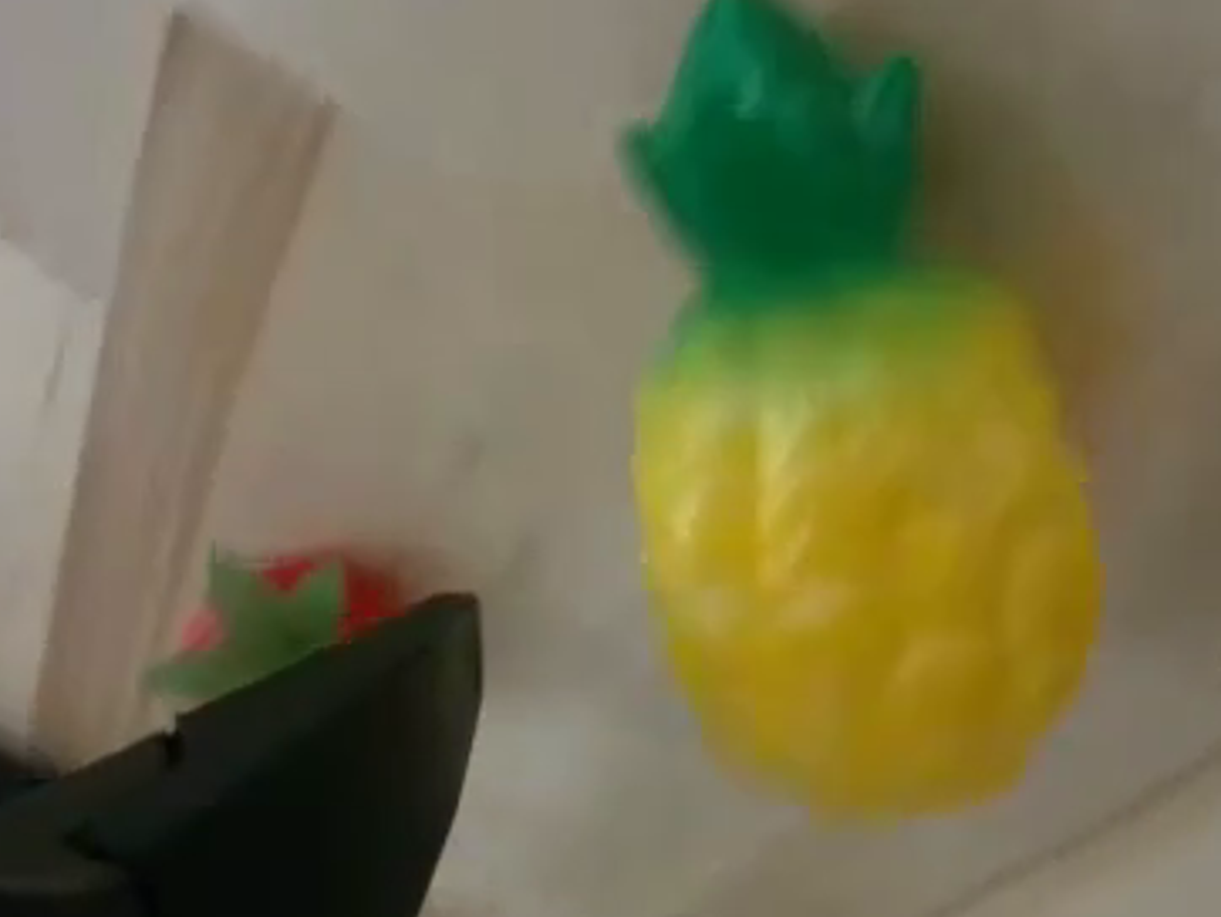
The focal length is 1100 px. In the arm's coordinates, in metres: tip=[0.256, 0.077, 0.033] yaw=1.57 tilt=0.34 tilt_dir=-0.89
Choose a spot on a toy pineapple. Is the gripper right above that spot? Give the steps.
Toy pineapple: at (858, 554)
Going straight down, the gripper lands at: (866, 643)
Offset right in the image: about -0.001 m
Offset up in the image: about 0.012 m
Image right, in the arm's axes = (cos(yaw), sin(yaw)) = (cos(1.57), sin(1.57)) = (0.001, 1.000)
Image up, in the arm's axes = (-sin(yaw), cos(yaw)) = (-1.000, 0.001)
Move = offset right * image right + offset up * image up = -0.001 * (0.001, 1.000) + 0.012 * (-1.000, 0.001) = (-0.012, -0.001) m
Goal = tip + move = (0.256, 0.077) + (-0.012, -0.001) = (0.244, 0.076) m
Length of the move = sqrt((-0.012)^2 + (-0.001)^2) = 0.012 m
Lined up (within 0.02 m)? 0.012 < 0.02, so yes
